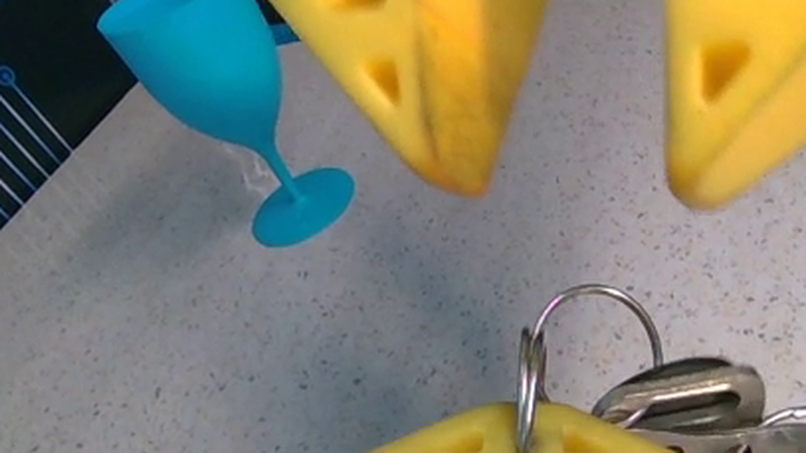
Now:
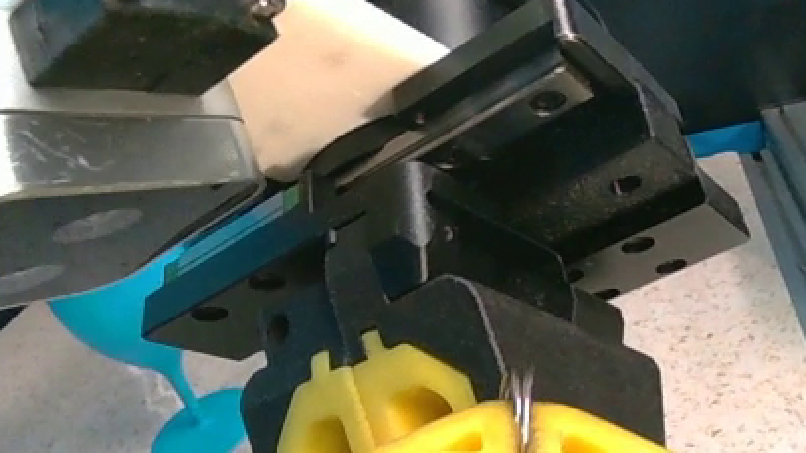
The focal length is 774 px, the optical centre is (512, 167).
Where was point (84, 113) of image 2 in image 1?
moved
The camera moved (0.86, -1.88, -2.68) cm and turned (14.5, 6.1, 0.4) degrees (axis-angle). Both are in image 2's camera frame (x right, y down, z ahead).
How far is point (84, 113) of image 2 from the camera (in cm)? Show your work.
Match in image 1: it moved, so can't triangulate
Depth by eye ≈ 8.2 cm
